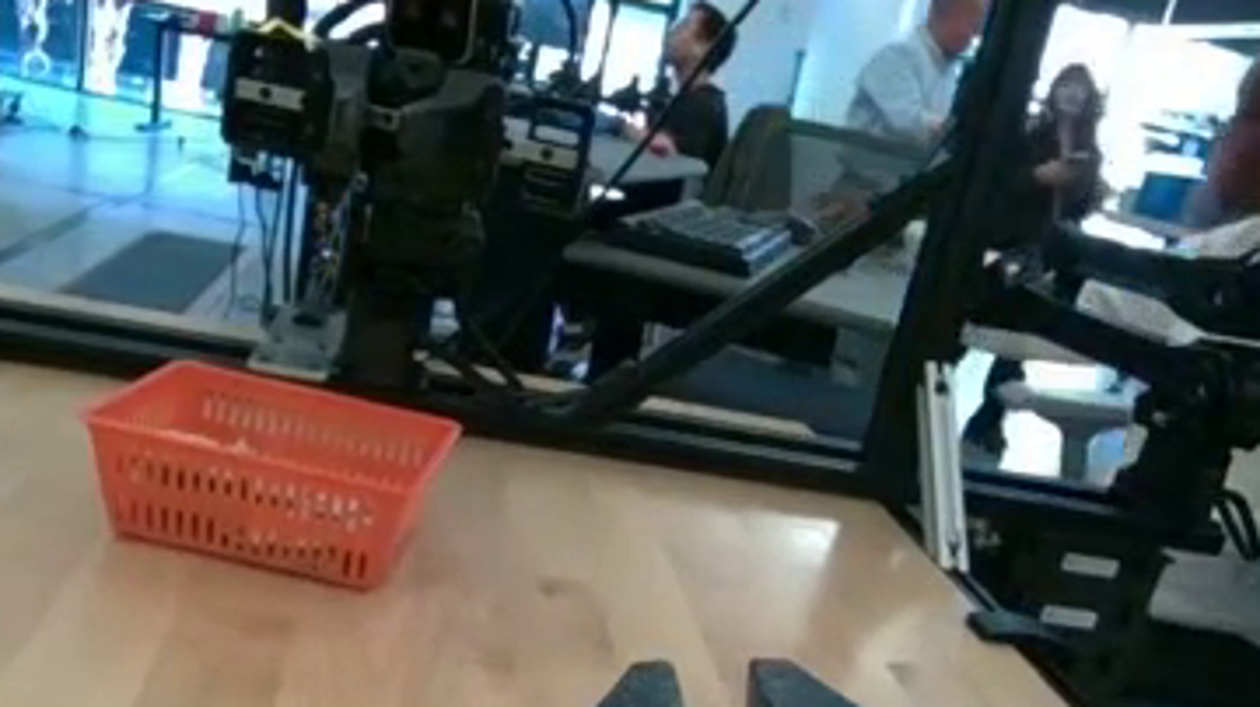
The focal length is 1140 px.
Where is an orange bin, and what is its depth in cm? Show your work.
Position in the image: (267, 474)
Edge pixels: (93, 433), (420, 507)
Size in pixels = sqrt((420 - 93)**2 + (507 - 433)**2) = 335 px
True size ~ 14.3 cm
Distance = focal length * true size / size in pixels = 1140 * 14.3 / 335 = 48.7 cm
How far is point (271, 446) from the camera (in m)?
0.590
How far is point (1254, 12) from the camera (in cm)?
436.0
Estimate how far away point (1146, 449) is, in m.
0.852
